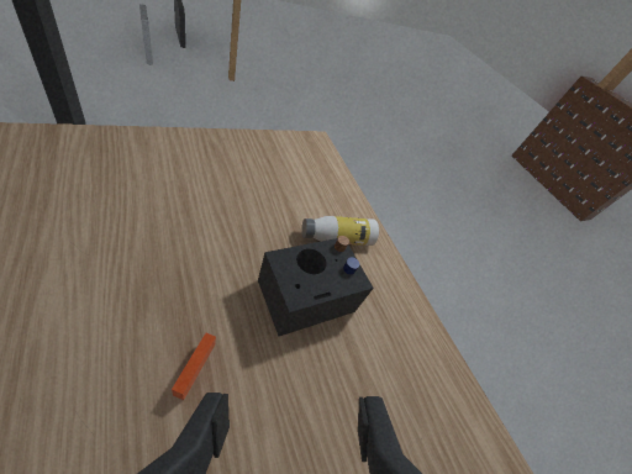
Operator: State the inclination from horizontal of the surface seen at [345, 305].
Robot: 90 deg
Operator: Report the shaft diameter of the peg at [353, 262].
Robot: 1.6cm
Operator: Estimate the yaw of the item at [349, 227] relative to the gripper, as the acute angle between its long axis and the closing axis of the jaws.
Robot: 10 deg
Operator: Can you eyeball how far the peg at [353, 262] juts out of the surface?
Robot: 1.4cm
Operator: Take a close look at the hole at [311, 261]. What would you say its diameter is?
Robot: 3.8cm
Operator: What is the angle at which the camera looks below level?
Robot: 47 deg
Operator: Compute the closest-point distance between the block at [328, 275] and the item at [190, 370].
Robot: 7.2cm
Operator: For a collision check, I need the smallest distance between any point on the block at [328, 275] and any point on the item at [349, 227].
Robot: 2.8cm
